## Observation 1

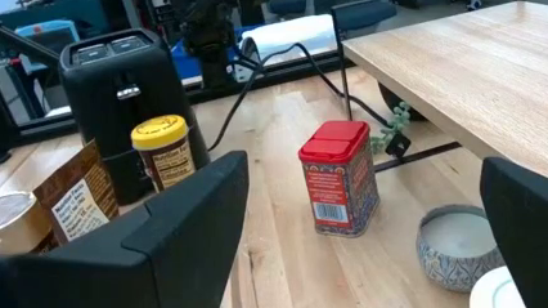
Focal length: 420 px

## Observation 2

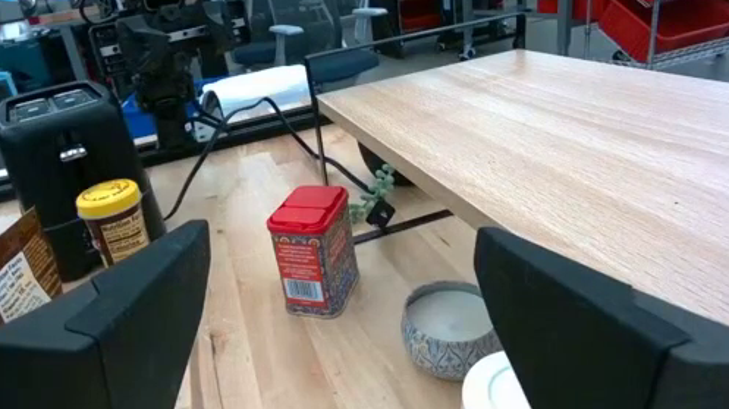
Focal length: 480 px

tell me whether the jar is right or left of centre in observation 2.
Left.
